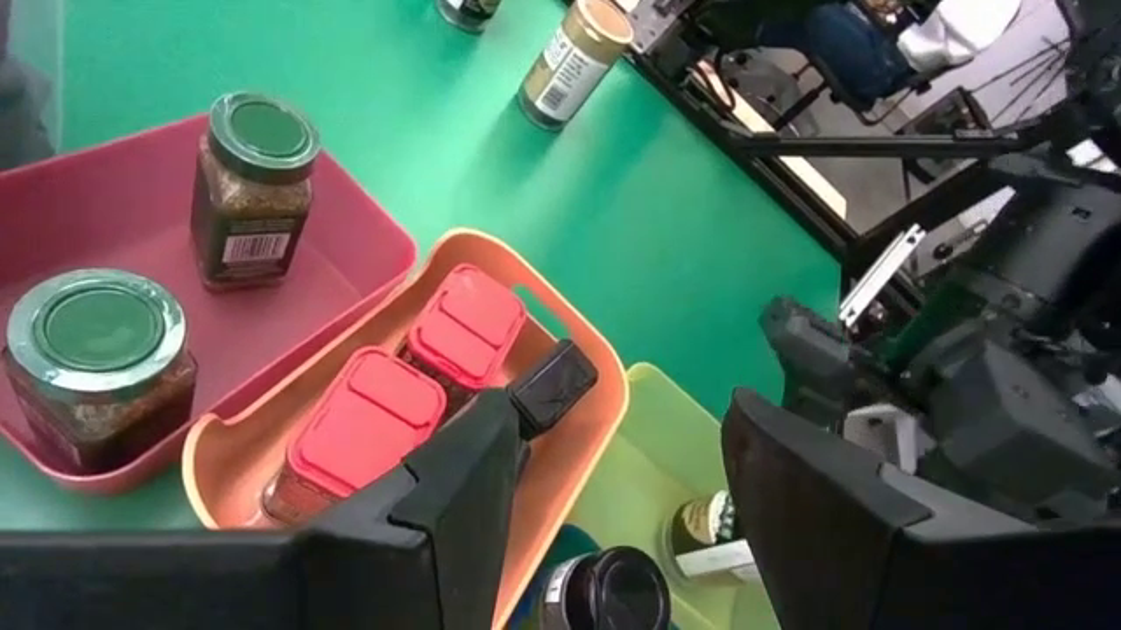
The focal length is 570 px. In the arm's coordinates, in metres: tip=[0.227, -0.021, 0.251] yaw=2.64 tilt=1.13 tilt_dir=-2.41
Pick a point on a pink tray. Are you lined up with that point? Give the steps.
Pink tray: at (95, 207)
Where the gripper would land if lowered straight down: (299, 620)
Error right in the image ≈ -0.150 m
Error up in the image ≈ 0.156 m
Image right, in the arm's axes = (cos(yaw), sin(yaw)) = (cos(2.64), sin(2.64)) = (-0.877, 0.481)
Image up, in the arm's axes = (-sin(yaw), cos(yaw)) = (-0.481, -0.877)
Move = error right · image right + error up · image up = -0.150 · (-0.877, 0.481) + 0.156 · (-0.481, -0.877) = (0.057, -0.209) m
Goal = tip + move = (0.227, -0.021) + (0.057, -0.209) = (0.284, -0.230) m
Length of the move = √(0.057² + (-0.209)²) = 0.217 m
Lined up (within 0.02 m)? 0.217 ≥ 0.02, so no
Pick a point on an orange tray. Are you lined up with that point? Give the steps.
Orange tray: at (235, 445)
Where the gripper would land if lowered straight down: (299, 620)
Error right in the image ≈ -0.054 m
Error up in the image ≈ 0.061 m
Image right, in the arm's axes = (cos(yaw), sin(yaw)) = (cos(2.64), sin(2.64)) = (-0.877, 0.481)
Image up, in the arm's axes = (-sin(yaw), cos(yaw)) = (-0.481, -0.877)
Move = error right · image right + error up · image up = -0.054 · (-0.877, 0.481) + 0.061 · (-0.481, -0.877) = (0.018, -0.079) m
Goal = tip + move = (0.227, -0.021) + (0.018, -0.079) = (0.245, -0.100) m
Length of the move = √(0.018² + (-0.079)²) = 0.081 m
Lined up (within 0.02 m)? 0.081 ≥ 0.02, so no
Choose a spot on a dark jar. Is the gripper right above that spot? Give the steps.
Dark jar: at (258, 142)
Where the gripper would land if lowered straight down: (299, 620)
Error right in the image ≈ -0.093 m
Error up in the image ≈ 0.159 m
Image right, in the arm's axes = (cos(yaw), sin(yaw)) = (cos(2.64), sin(2.64)) = (-0.877, 0.481)
Image up, in the arm's axes = (-sin(yaw), cos(yaw)) = (-0.481, -0.877)
Move = error right · image right + error up · image up = -0.093 · (-0.877, 0.481) + 0.159 · (-0.481, -0.877) = (0.005, -0.184) m
Goal = tip + move = (0.227, -0.021) + (0.005, -0.184) = (0.232, -0.205) m
Length of the move = √(0.005² + (-0.184)²) = 0.184 m
Lined up (within 0.02 m)? 0.184 ≥ 0.02, so no
